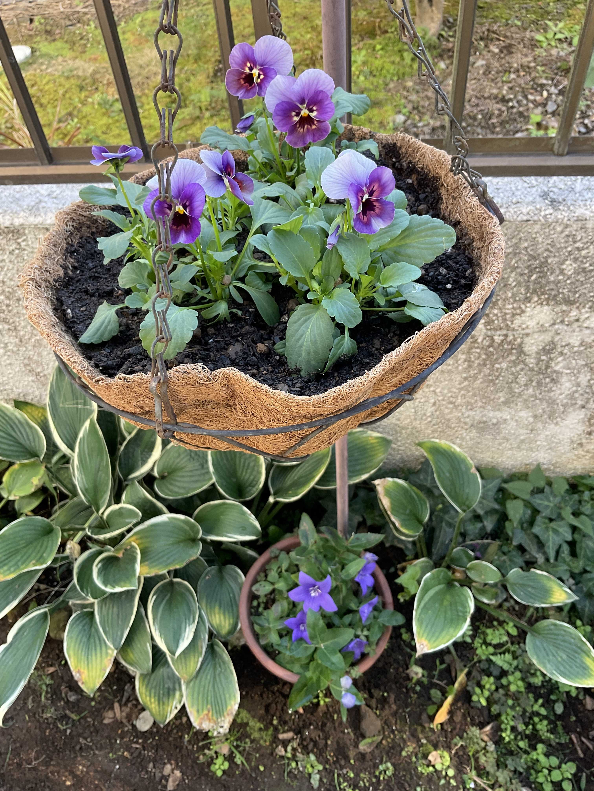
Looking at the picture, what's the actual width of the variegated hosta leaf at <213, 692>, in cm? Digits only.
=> 6.6
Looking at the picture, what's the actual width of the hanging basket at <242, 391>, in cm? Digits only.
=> 31.2
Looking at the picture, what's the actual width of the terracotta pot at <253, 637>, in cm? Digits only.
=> 19.3
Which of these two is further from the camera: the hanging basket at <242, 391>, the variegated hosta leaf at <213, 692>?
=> variegated hosta leaf
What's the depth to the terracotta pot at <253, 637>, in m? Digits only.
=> 0.999
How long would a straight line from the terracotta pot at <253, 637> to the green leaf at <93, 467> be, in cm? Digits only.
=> 29.7
